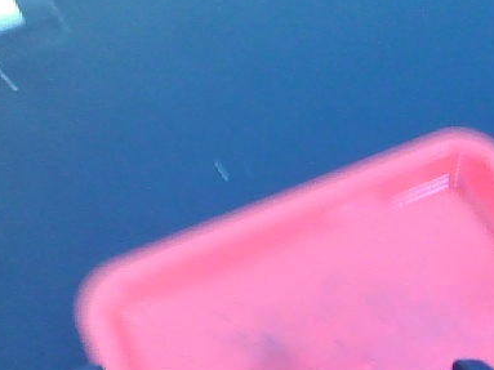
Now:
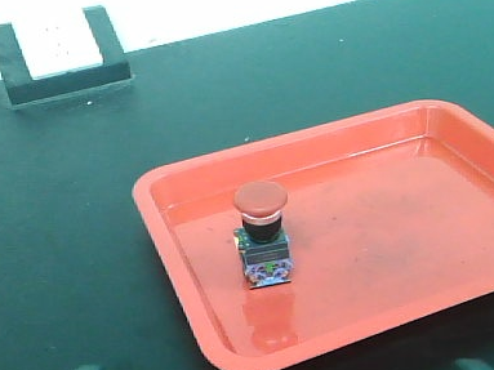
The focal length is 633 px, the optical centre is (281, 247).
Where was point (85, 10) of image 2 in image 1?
out of view
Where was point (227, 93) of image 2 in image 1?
[194, 74]
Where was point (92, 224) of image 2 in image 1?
[36, 341]
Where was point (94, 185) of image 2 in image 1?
[32, 259]
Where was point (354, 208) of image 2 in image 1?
[363, 323]
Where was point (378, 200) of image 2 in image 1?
[392, 308]
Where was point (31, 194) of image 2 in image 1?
out of view
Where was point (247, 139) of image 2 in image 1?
[224, 175]
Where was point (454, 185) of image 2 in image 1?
[485, 282]
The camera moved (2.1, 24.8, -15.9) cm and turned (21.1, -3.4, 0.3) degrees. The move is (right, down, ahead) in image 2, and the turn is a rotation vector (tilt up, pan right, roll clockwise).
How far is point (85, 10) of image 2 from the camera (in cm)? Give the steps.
In image 1: out of view, so can't triangulate
Depth ≈ 81.3 cm
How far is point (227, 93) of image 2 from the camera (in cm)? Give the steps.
In image 1: (194, 74)
Lens distortion: small
Corrected for the turn = (194, 74) rotated by (-21.1, 3.4, -0.3) degrees = (234, 312)
Parallax in y = 312 - 93 = 219 px
Pixels from centre = 312 - 247 = 65 px
Depth = (focal length · move down - pixels from centre · move ahead) / parallax = (633 · 24.8 - 65 · (-15.9)) / 219 = (15698.4 - (-1033.5)) / 219 = 16731.9 / 219 = 76.4 cm
